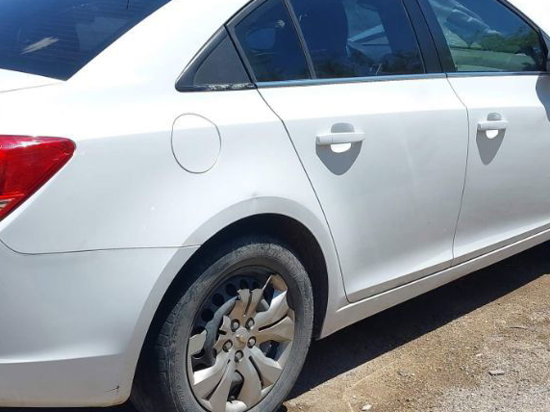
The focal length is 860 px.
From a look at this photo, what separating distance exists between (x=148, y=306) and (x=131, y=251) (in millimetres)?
185

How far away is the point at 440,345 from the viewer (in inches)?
157

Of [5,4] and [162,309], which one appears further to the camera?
[5,4]

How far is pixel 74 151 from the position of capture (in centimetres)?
242

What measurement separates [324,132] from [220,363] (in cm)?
90

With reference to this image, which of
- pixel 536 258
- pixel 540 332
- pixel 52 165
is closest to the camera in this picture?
pixel 52 165

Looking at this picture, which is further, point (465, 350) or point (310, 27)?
point (465, 350)

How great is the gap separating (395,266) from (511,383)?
2.29 ft

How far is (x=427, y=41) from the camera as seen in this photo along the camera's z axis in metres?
3.73

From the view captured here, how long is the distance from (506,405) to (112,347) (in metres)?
1.71

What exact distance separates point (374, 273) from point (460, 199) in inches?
23.0

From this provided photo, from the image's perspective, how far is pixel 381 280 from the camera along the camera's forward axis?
138 inches

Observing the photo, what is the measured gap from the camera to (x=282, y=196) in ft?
9.59

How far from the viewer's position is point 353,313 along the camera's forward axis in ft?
11.3

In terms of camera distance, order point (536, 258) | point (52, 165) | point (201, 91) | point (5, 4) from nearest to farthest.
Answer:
point (52, 165) < point (201, 91) < point (5, 4) < point (536, 258)

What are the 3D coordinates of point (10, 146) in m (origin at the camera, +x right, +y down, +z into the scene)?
(-0.73, -0.16, 2.33)

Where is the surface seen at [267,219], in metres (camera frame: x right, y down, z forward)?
(-0.03, 0.05, 2.96)

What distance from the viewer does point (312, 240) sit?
3.14m

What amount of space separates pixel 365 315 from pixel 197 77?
130cm

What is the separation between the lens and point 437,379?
3.66 m

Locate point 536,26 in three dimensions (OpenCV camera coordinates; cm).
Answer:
(129, -89, 436)

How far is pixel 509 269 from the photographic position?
16.6 feet

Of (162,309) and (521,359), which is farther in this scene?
(521,359)
